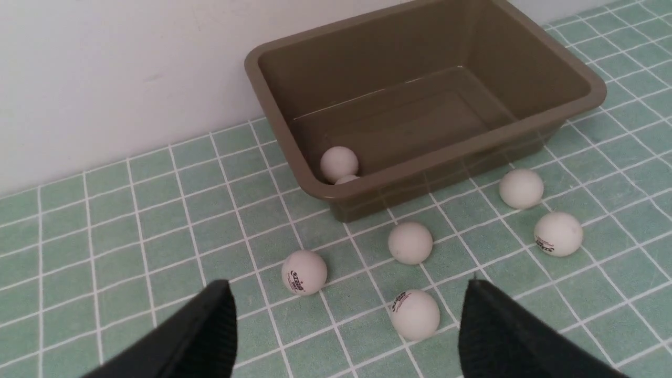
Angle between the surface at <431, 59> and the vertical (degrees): 6
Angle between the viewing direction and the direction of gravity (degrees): 39
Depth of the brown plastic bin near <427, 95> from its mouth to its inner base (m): 0.091
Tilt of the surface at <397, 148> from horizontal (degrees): 1
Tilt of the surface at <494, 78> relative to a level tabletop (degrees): 78
